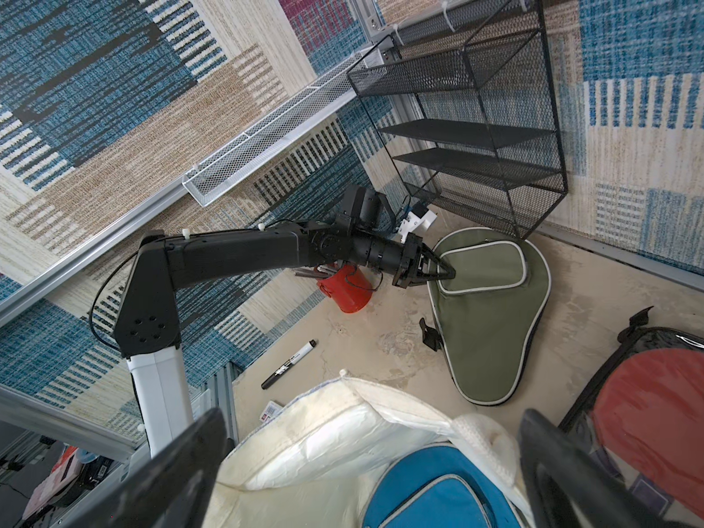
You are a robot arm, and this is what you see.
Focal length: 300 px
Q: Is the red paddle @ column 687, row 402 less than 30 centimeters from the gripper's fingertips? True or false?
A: false
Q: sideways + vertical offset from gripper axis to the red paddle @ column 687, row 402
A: 33.6 centimeters right; 18.0 centimeters down
